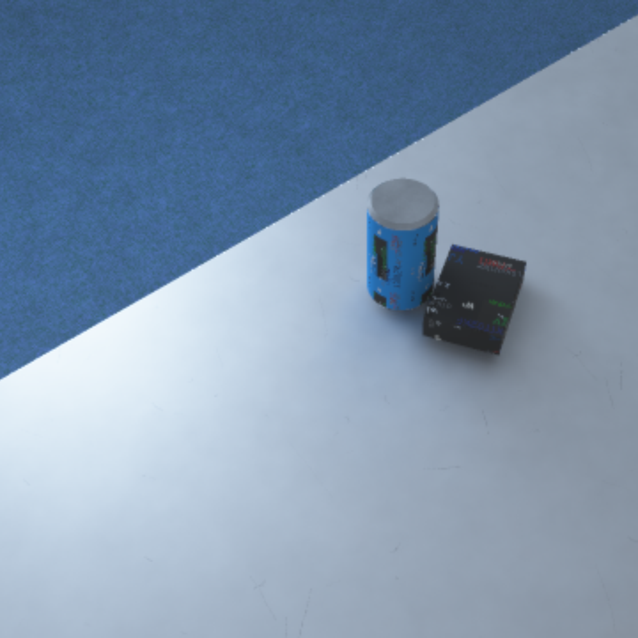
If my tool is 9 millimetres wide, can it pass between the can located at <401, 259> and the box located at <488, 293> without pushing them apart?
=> no
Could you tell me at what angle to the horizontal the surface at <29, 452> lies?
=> roughly 0 degrees
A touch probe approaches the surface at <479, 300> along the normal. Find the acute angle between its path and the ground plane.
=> roughly 90 degrees
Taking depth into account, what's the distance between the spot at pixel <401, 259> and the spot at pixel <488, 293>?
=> roughly 98 millimetres
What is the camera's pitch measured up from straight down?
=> roughly 39 degrees
